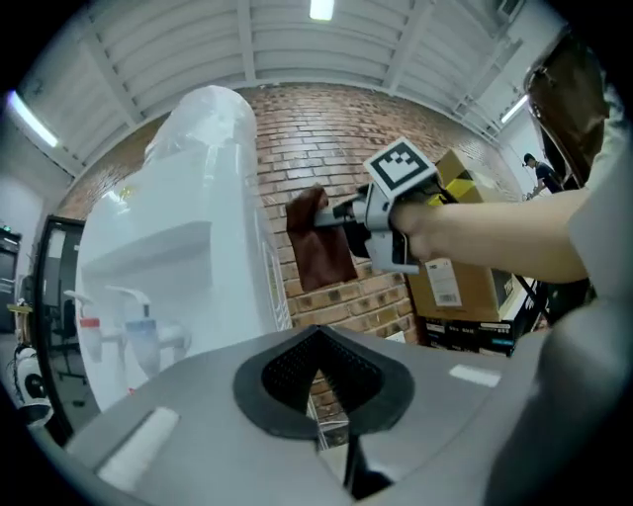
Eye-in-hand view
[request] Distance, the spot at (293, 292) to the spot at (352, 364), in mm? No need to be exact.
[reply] From the spot at (293, 292) to the spot at (352, 364) it is 447 millimeters.
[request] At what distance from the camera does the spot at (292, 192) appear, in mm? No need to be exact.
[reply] The distance from the camera to the spot at (292, 192) comes out to 598 millimeters.
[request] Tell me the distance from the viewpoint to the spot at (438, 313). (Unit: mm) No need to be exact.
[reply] From the lens, the spot at (438, 313) is about 395 millimeters away.
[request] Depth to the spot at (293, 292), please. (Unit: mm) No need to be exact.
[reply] The spot at (293, 292) has a depth from the camera of 499 millimeters.
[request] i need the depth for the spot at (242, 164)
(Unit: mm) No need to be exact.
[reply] From where the picture was taken, the spot at (242, 164) is about 128 millimeters away.
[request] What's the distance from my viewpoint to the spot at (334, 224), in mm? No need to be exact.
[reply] The camera sees the spot at (334, 224) at a depth of 221 millimeters.
